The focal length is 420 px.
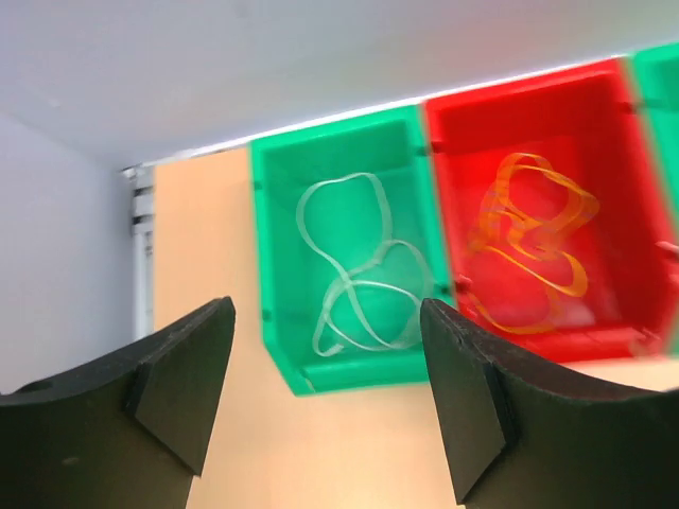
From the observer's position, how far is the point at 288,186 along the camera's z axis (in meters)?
0.325

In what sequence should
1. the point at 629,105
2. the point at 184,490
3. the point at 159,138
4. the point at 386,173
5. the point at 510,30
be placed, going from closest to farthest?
1. the point at 184,490
2. the point at 629,105
3. the point at 510,30
4. the point at 386,173
5. the point at 159,138

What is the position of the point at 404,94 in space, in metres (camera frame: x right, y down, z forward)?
(0.052, -0.139, 0.346)

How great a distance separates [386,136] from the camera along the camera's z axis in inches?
11.48

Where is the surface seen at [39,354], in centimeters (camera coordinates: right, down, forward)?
(-23.6, 7.4, 32.1)

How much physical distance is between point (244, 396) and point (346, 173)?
0.200 m

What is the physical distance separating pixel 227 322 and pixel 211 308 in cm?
1.3

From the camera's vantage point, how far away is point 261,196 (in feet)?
0.924

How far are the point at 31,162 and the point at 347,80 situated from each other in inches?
10.51

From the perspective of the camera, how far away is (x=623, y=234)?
25.7cm

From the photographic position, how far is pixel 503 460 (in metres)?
0.075

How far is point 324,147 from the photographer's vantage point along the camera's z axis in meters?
0.299

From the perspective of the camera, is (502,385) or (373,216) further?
(373,216)

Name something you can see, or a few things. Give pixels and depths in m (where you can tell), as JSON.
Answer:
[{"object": "orange cable", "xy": [542, 229]}, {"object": "green bin", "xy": [274, 297], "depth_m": 0.273}, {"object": "white cable", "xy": [344, 277]}, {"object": "red bin", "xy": [615, 160], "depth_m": 0.252}]

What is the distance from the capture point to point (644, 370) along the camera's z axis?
0.279 metres

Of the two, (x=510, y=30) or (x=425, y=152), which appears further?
(x=510, y=30)

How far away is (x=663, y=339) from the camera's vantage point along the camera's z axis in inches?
9.41

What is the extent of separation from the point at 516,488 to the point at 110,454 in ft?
0.233
